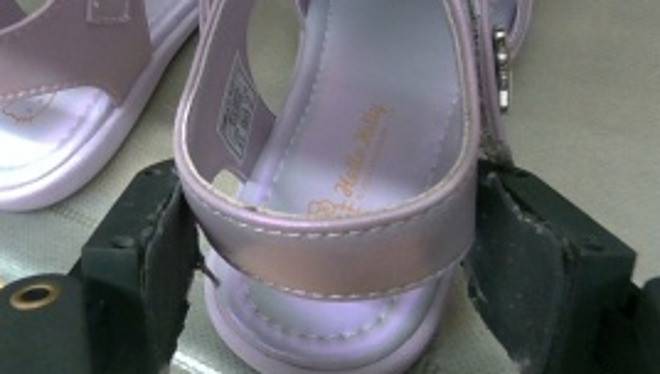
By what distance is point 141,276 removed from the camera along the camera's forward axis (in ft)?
0.228

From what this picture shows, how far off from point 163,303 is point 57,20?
0.252 feet

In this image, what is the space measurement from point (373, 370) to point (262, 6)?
0.415 feet

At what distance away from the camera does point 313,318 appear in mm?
102

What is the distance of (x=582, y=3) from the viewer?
0.529 feet

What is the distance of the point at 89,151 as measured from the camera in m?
0.143

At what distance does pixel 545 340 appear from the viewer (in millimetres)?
74

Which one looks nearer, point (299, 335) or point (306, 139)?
point (299, 335)

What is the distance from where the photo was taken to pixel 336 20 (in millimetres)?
149

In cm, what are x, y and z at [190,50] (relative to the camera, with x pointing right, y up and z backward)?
(-4.7, 4.6, -17.3)

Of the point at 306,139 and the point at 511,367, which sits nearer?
the point at 511,367

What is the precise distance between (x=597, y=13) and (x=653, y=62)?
2.2 centimetres

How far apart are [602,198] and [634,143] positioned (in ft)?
0.058

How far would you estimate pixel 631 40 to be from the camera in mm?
153

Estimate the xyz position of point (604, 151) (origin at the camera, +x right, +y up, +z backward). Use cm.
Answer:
(6.8, 0.9, -13.8)

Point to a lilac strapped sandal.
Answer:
[353, 116]

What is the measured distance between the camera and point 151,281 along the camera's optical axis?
0.236ft
